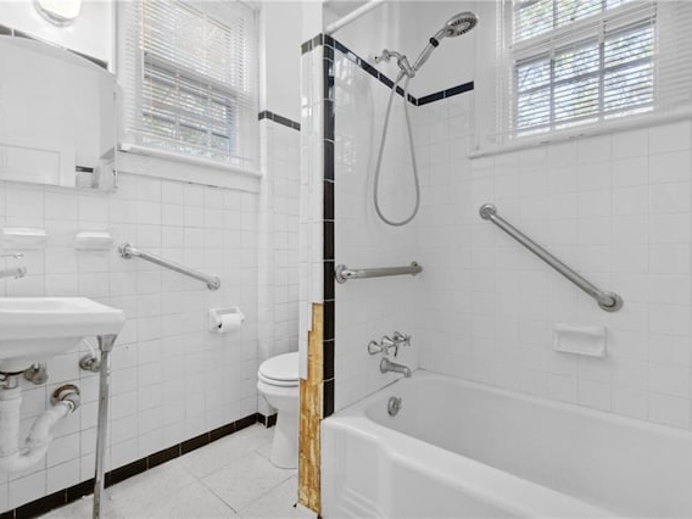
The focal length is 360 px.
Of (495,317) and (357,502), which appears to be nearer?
(357,502)

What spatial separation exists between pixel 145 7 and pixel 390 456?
87.3 inches

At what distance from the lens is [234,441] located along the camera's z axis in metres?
1.99

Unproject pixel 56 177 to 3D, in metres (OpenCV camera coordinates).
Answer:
(-1.14, -0.32, 1.43)

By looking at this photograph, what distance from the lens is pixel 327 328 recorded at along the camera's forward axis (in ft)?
4.38

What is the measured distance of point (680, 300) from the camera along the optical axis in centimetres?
124

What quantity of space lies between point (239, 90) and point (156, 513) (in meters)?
2.12

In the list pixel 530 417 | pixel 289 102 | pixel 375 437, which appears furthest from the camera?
pixel 289 102

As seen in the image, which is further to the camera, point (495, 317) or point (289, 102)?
point (289, 102)

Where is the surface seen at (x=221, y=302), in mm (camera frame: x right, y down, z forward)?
(-688, 239, 2002)

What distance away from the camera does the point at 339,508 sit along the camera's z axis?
1272 mm

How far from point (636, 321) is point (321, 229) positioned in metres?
1.19

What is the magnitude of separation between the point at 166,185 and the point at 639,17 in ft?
6.73

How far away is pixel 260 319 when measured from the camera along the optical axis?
7.21ft

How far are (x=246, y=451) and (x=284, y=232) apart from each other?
1.21m

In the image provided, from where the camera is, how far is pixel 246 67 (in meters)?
2.16

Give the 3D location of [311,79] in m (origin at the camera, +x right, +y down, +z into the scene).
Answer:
(-0.13, -0.66, 1.34)

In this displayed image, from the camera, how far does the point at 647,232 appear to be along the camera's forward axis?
1.29m

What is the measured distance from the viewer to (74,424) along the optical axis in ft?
4.93

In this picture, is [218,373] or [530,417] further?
[218,373]

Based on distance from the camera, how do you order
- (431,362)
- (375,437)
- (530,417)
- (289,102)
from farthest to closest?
(289,102) > (431,362) > (530,417) > (375,437)

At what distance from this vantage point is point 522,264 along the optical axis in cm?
156

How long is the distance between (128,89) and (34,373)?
1267 mm
